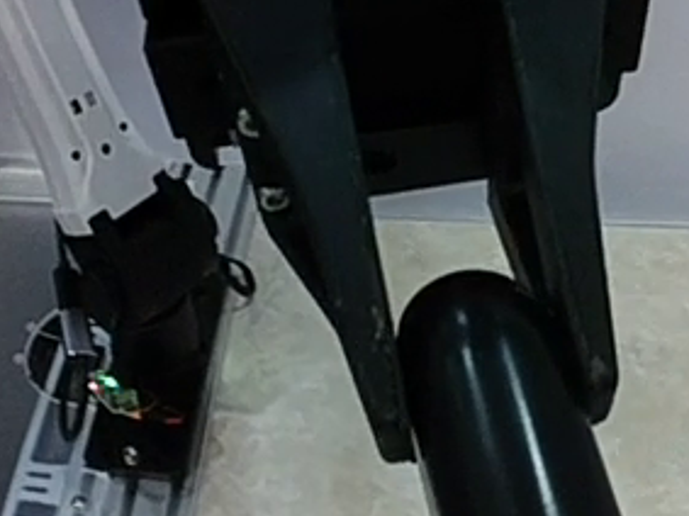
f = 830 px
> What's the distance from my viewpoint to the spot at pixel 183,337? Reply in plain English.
Along the camera's viewing axis, the spot at pixel 183,337 is 544 millimetres out.
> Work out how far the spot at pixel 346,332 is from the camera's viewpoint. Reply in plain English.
The spot at pixel 346,332 sits 115 millimetres from the camera.
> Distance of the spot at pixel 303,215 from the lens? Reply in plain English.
Looking through the camera, the spot at pixel 303,215 is about 121 millimetres away.
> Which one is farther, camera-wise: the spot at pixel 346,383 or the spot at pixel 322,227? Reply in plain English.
Of the spot at pixel 346,383 and the spot at pixel 322,227, the one with the larger depth is the spot at pixel 346,383.
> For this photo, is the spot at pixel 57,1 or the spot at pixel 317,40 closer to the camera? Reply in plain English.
Comparing the spot at pixel 57,1 with the spot at pixel 317,40, the nearer to the camera is the spot at pixel 317,40.
